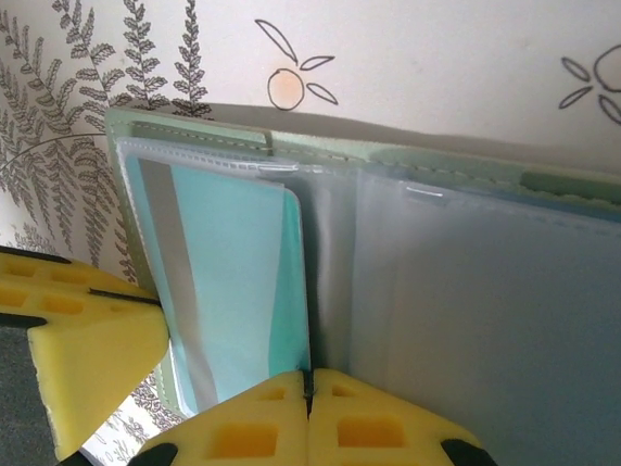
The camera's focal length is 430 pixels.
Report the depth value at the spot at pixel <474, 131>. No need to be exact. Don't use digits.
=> six centimetres
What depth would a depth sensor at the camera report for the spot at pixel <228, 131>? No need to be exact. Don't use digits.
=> nine centimetres
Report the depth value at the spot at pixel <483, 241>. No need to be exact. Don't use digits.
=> seven centimetres
